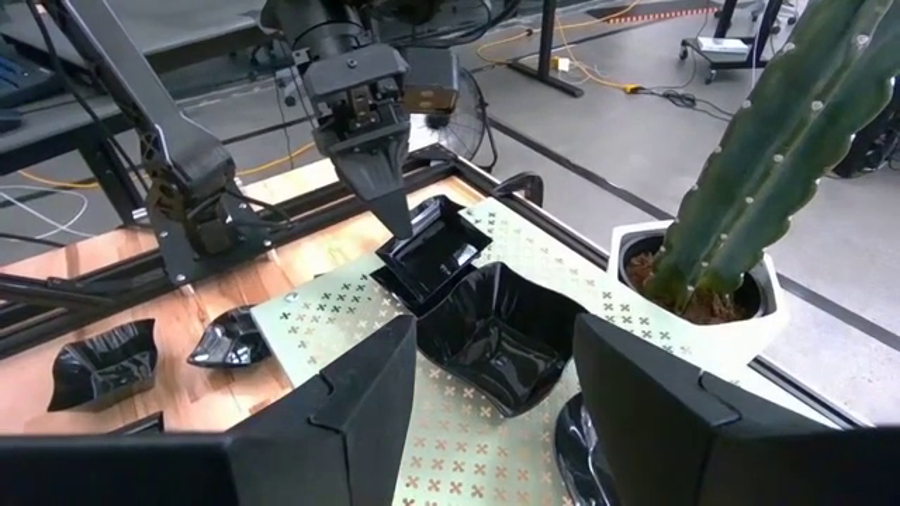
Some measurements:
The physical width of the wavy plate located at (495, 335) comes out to 0.087 metres.
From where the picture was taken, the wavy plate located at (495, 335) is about 0.291 metres away.
